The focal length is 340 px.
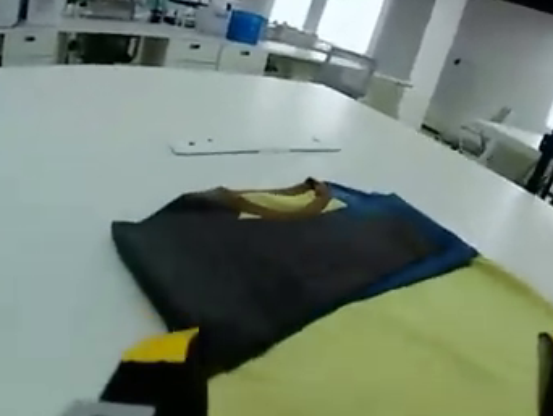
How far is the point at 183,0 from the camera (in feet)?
16.882

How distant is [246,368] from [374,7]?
19.941 ft

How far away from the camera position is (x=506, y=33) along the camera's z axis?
367.5 cm

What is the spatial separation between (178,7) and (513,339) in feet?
20.763

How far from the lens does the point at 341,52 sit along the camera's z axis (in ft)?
8.859

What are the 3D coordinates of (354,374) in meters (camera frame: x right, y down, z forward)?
(0.044, 0.105, 0.192)

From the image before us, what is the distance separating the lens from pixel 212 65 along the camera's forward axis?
229.4 cm

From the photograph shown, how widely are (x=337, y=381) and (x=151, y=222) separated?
0.644ft

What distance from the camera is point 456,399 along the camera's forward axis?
17.6 cm

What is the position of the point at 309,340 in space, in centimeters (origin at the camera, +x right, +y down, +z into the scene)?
(1.8, 8.8, 21.4)

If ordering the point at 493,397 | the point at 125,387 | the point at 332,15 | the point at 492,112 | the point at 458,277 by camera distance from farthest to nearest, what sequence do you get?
the point at 332,15 → the point at 492,112 → the point at 458,277 → the point at 493,397 → the point at 125,387

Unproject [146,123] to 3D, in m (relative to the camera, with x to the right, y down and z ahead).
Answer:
(-0.211, -0.125, 0.500)

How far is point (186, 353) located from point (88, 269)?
0.551 ft

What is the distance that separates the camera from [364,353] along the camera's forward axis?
209mm

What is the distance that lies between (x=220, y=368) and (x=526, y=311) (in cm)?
29.2

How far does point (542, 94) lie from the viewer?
3455mm

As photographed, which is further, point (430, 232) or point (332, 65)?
point (332, 65)

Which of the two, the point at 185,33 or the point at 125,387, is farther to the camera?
the point at 185,33

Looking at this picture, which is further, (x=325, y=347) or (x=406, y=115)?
(x=406, y=115)

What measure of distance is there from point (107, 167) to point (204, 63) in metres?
2.156

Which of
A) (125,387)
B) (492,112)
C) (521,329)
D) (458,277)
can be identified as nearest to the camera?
(125,387)

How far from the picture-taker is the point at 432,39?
150.47 inches

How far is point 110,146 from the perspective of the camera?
0.404 m
